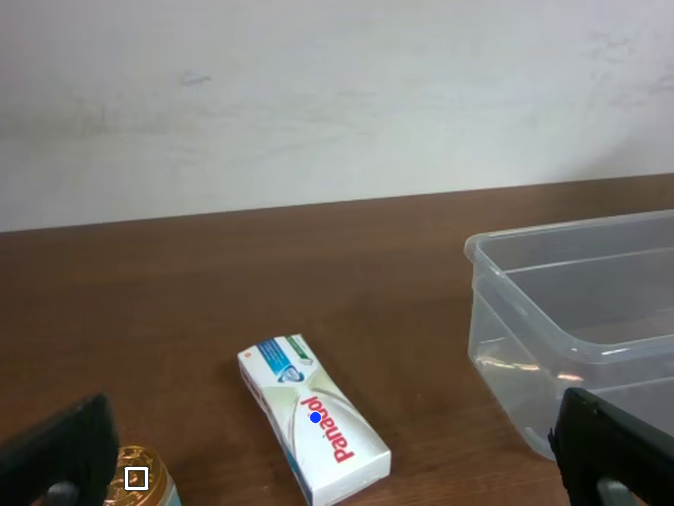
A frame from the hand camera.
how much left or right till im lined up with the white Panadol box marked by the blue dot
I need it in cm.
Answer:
1.4 cm left.
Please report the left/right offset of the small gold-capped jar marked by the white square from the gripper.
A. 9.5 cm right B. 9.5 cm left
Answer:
B
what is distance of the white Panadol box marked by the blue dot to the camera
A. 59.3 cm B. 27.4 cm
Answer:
B
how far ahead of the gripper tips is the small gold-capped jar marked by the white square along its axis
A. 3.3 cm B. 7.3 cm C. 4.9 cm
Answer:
B
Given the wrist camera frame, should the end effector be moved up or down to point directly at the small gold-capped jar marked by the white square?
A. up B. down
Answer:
B
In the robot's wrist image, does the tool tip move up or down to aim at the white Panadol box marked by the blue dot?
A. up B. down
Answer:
B
